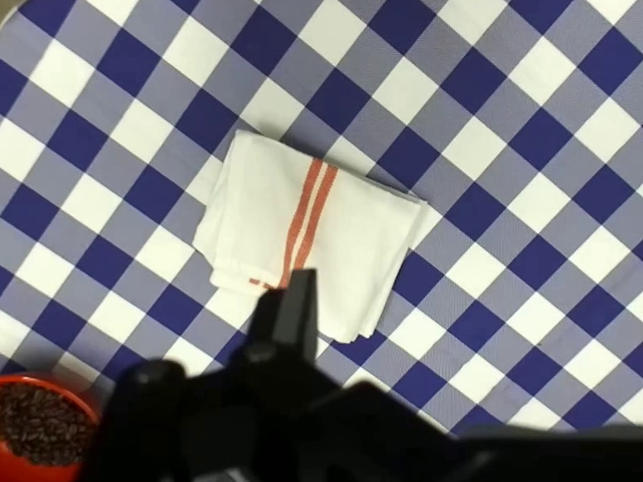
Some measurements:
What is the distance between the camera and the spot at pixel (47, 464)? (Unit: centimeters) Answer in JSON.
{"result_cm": 67.9}
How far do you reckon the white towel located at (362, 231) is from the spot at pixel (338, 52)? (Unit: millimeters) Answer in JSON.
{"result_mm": 164}
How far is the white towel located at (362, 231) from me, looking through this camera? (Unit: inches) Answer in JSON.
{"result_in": 22.6}
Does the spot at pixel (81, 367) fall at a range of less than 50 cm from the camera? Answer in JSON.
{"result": false}
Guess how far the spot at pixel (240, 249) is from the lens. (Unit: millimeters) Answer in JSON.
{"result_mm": 592}
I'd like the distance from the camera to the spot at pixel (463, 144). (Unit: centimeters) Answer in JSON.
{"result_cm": 53.9}
